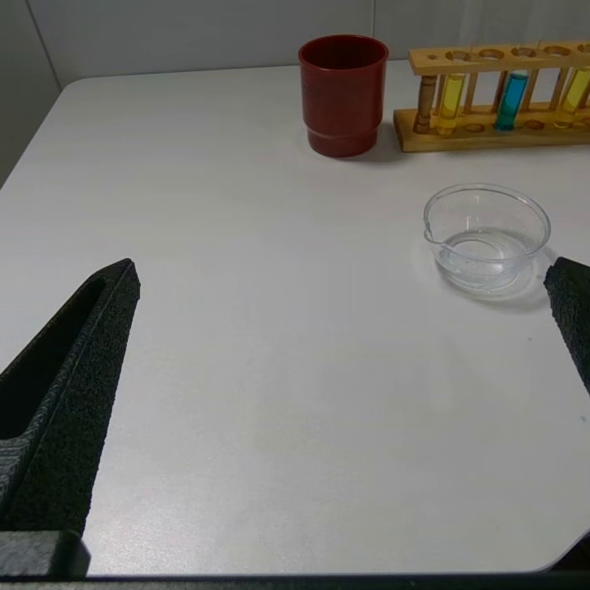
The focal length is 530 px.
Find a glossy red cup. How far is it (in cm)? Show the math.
Position in the image: (344, 121)
Opposite edges: (342, 34), (351, 154)
Size in pixels = √((351 − 342)² + (154 − 34)²) = 120 px
Physical size ≈ 11.4 cm
Depth = focal length × physical size ÷ size in pixels = 530 × 11.4 ÷ 120 = 50.4 cm
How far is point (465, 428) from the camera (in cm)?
30.5
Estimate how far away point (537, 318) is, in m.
0.359
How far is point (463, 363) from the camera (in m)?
0.337
